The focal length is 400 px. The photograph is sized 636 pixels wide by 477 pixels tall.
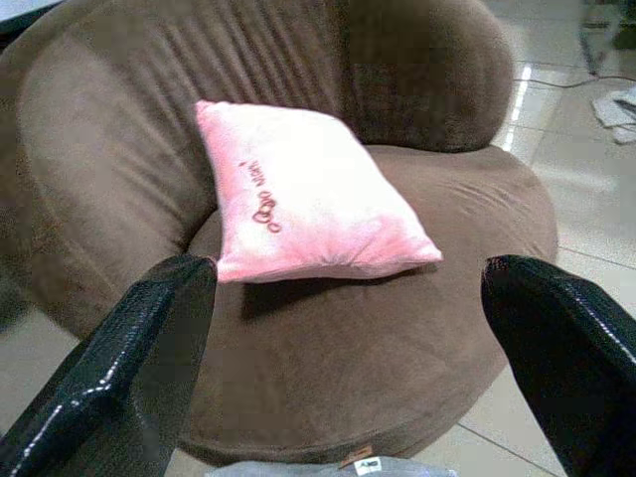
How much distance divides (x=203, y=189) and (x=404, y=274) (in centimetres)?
37.7

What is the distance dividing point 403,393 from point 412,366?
32 mm

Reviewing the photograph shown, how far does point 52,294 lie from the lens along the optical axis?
45.1cm

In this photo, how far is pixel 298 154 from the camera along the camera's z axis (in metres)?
0.529

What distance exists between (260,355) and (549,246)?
17.22 inches

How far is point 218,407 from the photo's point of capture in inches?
18.87

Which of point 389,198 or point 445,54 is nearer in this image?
point 389,198

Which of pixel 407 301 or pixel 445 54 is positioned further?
pixel 445 54

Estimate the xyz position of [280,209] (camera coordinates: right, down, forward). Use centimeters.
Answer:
(-3.9, -2.9, 45.5)

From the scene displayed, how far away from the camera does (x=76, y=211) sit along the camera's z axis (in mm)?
466

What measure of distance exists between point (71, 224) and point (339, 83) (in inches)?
20.33

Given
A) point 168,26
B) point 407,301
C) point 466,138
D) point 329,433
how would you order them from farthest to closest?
point 466,138, point 168,26, point 407,301, point 329,433

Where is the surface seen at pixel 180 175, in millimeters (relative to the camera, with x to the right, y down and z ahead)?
(-219, -97, 655)

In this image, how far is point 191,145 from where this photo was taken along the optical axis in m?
0.667

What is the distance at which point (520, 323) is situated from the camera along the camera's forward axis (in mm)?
87

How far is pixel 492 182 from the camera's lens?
2.197 feet

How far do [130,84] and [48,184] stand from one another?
22.5cm

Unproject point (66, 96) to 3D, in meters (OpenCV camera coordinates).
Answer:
(-0.325, -0.181, 0.526)

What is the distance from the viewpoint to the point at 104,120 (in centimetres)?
55.6

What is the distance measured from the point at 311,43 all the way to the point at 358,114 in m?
0.155

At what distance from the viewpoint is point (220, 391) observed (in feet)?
1.599

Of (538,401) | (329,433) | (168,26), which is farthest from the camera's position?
(168,26)

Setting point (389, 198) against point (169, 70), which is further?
point (169, 70)
